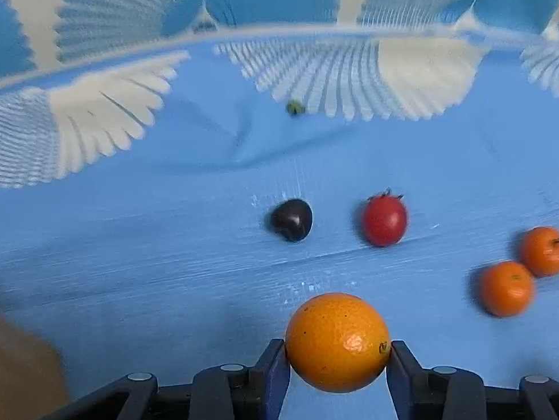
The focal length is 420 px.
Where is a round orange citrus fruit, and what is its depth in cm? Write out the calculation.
Location: (337, 338)
Edge pixels: (286, 342), (389, 342)
Apparent span = 389 − 286 = 103 px
Actual span ≈ 3.4 cm
Depth = focal length × actual span ÷ apparent span = 420 × 3.4 ÷ 103 = 13.9 cm
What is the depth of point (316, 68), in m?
0.35
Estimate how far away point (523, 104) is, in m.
0.38
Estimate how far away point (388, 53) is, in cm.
37.3
